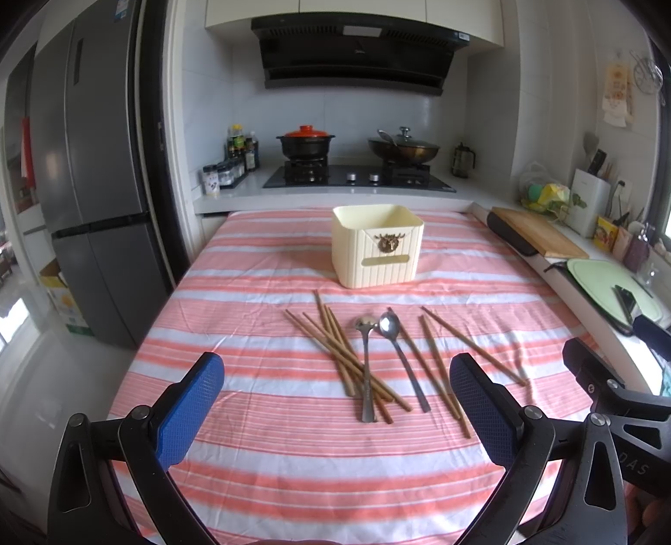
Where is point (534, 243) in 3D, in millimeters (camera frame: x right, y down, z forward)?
(526, -79, 566)

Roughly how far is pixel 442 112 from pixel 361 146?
0.503 meters

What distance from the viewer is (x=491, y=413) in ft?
0.226

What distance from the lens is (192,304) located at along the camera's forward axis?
1.513 feet

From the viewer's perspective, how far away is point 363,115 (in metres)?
1.208

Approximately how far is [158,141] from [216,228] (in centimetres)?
39.7

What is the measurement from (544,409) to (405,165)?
100.1 cm

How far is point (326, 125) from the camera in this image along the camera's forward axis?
1234 millimetres

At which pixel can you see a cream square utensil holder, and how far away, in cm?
(378, 247), 47.4 cm

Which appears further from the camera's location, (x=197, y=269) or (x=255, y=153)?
(x=255, y=153)

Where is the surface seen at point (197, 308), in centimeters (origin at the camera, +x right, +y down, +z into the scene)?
(-26.0, 6.6, 45.5)

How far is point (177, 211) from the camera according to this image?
0.792m

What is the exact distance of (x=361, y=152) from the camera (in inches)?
51.76

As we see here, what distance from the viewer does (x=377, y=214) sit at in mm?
572

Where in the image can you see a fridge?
(86,185)

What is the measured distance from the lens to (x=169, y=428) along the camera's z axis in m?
0.061

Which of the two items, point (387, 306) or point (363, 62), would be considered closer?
point (387, 306)

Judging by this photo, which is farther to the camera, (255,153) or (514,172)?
(255,153)

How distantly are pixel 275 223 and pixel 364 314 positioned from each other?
1.487 feet
